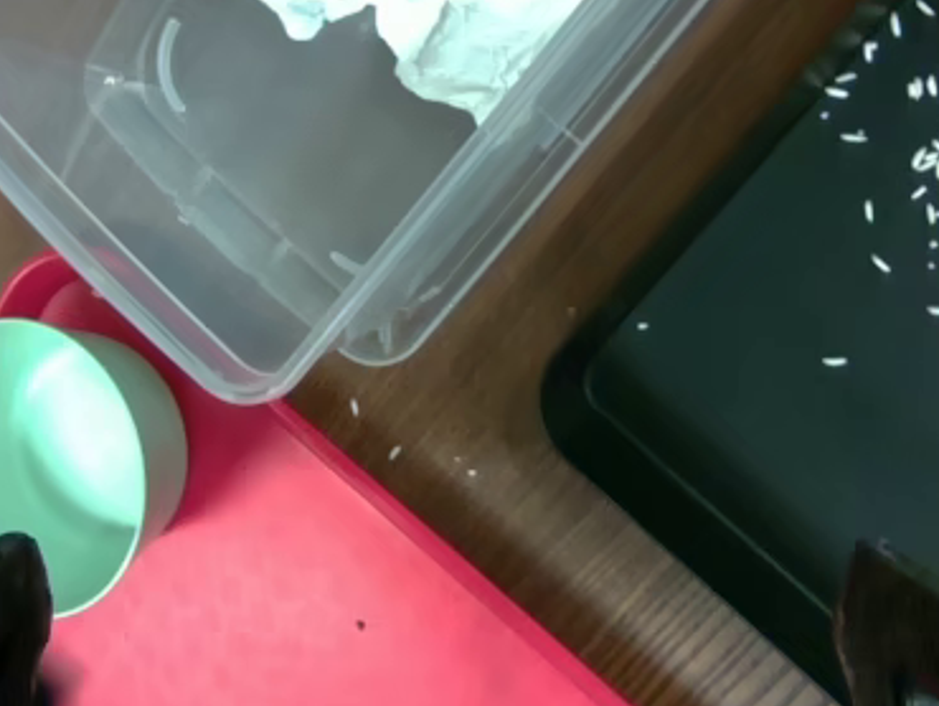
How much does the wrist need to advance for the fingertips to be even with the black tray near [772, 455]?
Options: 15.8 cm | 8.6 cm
15.8 cm
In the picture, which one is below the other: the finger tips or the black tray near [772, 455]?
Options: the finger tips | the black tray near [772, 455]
the finger tips
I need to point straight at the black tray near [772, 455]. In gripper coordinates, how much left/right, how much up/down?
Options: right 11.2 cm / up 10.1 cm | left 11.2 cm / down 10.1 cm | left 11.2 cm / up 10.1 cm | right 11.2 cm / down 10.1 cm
right 11.2 cm / down 10.1 cm
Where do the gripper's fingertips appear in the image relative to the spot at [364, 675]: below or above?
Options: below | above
above
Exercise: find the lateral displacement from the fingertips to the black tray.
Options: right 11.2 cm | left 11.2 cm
right 11.2 cm
